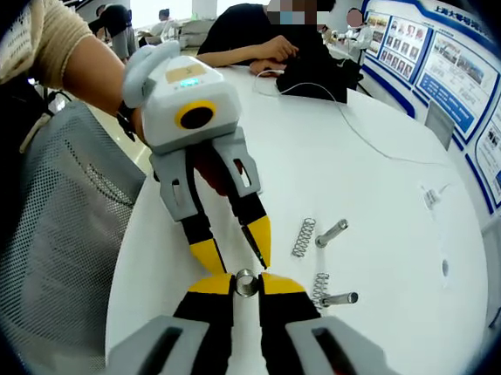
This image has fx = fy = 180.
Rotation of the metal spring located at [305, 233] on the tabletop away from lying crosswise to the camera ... 64°
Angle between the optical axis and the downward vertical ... 35°
